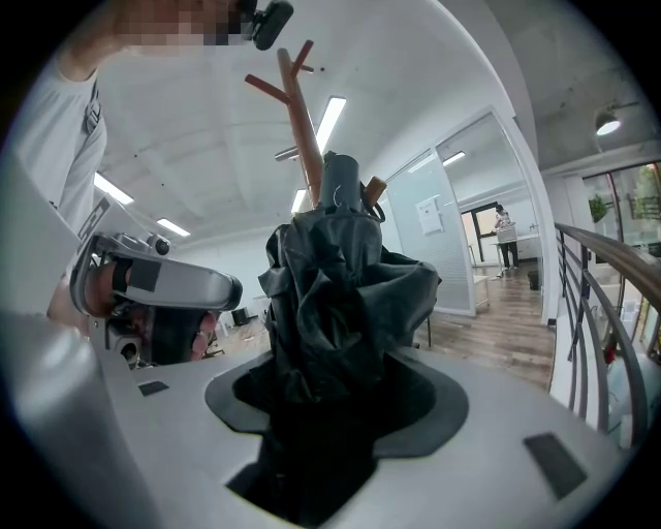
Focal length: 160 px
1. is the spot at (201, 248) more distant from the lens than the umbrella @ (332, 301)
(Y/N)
Y
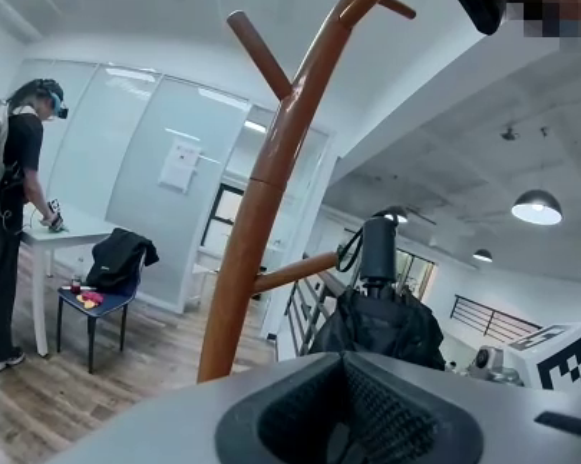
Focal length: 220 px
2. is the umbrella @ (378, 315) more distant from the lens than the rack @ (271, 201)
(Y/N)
N
